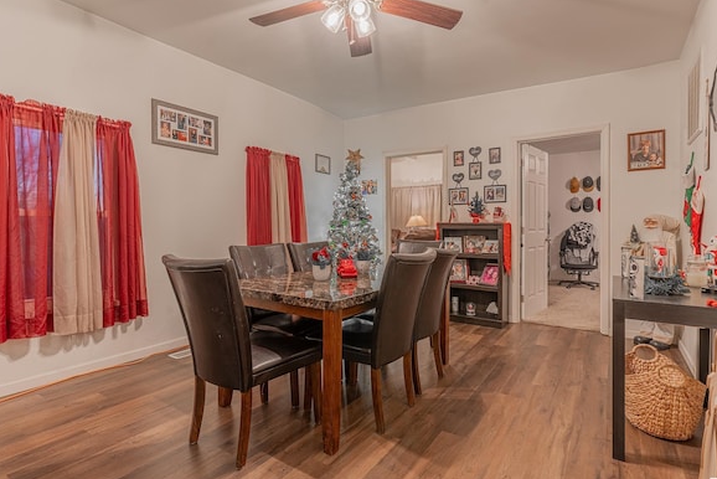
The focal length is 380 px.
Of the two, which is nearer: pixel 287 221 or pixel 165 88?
pixel 165 88

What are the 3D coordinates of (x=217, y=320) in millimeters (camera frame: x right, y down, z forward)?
(-619, 358, 1727)

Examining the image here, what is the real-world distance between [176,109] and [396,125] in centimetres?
279

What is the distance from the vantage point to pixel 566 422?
2141 mm

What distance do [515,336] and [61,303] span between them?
12.6 ft

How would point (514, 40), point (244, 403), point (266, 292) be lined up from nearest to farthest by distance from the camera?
1. point (244, 403)
2. point (266, 292)
3. point (514, 40)

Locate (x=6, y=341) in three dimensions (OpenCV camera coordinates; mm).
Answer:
(-2304, 670, 2619)

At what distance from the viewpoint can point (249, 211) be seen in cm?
413

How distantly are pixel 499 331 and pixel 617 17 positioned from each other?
2.97 m

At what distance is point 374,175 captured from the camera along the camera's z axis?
5.46 meters

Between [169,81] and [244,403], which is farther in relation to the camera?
[169,81]

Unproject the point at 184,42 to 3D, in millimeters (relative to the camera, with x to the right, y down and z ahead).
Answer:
(-1527, -1729, 3401)

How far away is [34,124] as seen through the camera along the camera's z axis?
2.66 metres

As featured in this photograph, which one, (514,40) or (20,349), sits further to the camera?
(514,40)

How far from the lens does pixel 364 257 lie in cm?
299

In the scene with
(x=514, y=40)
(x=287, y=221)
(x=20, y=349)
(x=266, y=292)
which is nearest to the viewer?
(x=266, y=292)

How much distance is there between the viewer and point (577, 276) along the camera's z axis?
23.8ft

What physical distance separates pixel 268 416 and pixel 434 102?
13.4 feet

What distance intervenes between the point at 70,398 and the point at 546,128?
482cm

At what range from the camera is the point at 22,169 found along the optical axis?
103 inches

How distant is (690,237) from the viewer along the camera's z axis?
114 inches

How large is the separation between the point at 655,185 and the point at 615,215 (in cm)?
43

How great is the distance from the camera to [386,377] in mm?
2835
